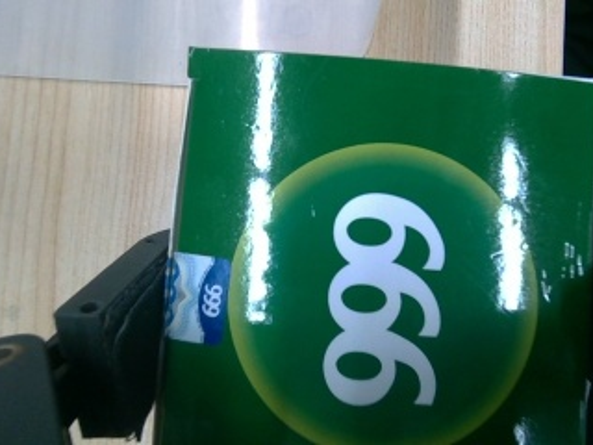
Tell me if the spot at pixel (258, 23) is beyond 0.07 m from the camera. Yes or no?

Yes.

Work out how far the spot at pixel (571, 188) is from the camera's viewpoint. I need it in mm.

68 mm.

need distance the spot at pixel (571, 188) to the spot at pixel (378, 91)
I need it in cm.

3.8 cm.

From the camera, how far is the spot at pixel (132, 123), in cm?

15.5 cm.

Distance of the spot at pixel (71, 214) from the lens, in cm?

15.5 cm.

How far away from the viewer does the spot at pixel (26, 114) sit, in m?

0.158 m.

